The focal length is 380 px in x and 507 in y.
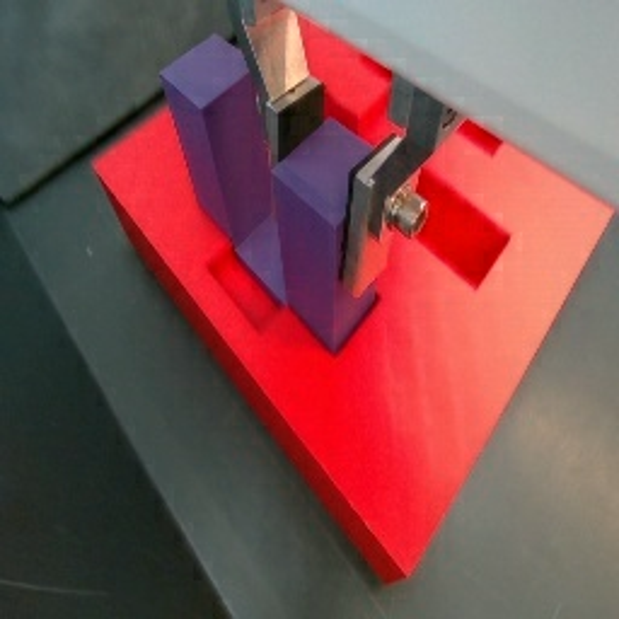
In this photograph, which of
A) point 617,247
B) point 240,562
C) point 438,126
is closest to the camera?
point 438,126

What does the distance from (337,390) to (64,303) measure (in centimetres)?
19.5

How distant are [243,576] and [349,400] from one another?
0.282ft

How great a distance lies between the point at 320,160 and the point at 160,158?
13.2cm

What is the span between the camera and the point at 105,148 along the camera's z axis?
30.9cm

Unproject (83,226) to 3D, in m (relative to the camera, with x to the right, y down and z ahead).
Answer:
(-0.160, -0.047, 0.276)

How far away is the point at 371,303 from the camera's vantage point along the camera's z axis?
17.9cm

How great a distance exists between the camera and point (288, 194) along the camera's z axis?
0.424ft

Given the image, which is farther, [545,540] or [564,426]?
[564,426]

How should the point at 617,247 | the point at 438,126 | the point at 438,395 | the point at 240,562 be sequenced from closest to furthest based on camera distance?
the point at 438,126 < the point at 438,395 < the point at 240,562 < the point at 617,247

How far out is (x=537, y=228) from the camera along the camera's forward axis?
194 millimetres

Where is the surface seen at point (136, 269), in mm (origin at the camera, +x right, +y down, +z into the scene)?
(-113, -22, 258)

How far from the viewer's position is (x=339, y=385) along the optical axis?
0.164 meters

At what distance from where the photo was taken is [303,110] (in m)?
0.130

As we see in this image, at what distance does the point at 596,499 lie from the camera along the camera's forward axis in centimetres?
19.2

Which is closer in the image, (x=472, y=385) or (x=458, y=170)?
(x=472, y=385)

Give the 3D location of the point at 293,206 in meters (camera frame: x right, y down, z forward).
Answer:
(-0.003, -0.027, 0.131)

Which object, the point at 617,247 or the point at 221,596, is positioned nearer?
the point at 221,596

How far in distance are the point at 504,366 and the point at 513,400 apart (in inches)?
2.42

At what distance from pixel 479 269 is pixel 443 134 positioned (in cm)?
13.9

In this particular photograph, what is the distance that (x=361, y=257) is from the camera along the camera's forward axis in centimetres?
12.1

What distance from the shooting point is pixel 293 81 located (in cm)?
12.7

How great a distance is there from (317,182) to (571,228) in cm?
15.1
